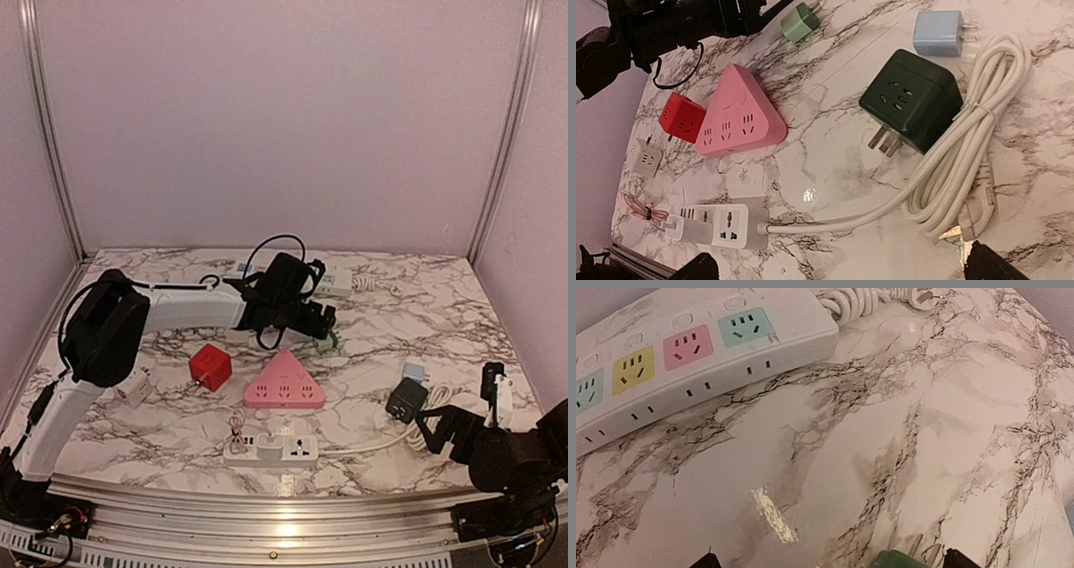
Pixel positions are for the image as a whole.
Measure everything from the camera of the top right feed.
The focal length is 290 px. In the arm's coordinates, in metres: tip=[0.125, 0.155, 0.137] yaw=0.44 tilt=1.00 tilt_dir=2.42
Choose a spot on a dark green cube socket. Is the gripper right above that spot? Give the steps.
Dark green cube socket: at (908, 100)
Spot straight below the gripper: (930, 251)
Error right in the image ≈ 0.009 m (as if seen from straight overhead; perspective puts the point's pixel left of the landing spot)
Error up in the image ≈ 0.104 m
Image right, in the arm's axes = (cos(yaw), sin(yaw)) = (cos(0.44), sin(0.44)) = (0.905, 0.426)
Image up, in the arm's axes = (-sin(yaw), cos(yaw)) = (-0.426, 0.905)
Move = error right · image right + error up · image up = 0.009 · (0.905, 0.426) + 0.104 · (-0.426, 0.905) = (-0.036, 0.098) m
Goal = tip + move = (0.125, 0.155) + (-0.036, 0.098) = (0.089, 0.253) m
Length of the move = √((-0.036)² + 0.098²) = 0.104 m
Lined up (within 0.02 m)? 0.104 ≥ 0.02, so no
